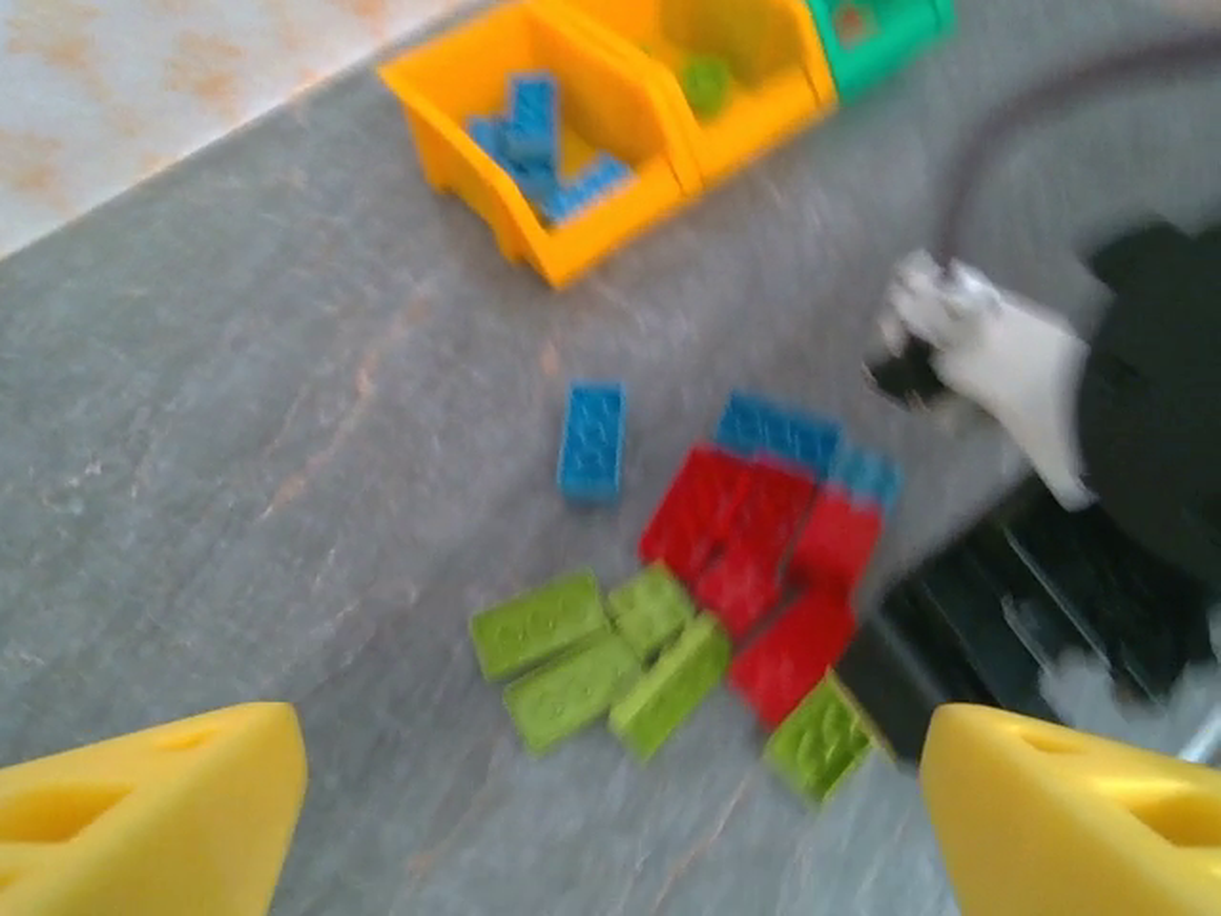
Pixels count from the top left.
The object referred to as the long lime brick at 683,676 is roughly 2.6 in long.
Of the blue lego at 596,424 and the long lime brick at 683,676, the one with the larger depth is the blue lego.
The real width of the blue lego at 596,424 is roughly 1.2 in.
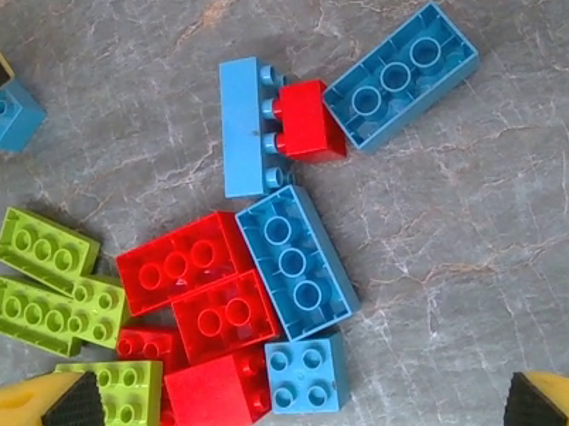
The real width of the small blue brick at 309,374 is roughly 1.4 in.
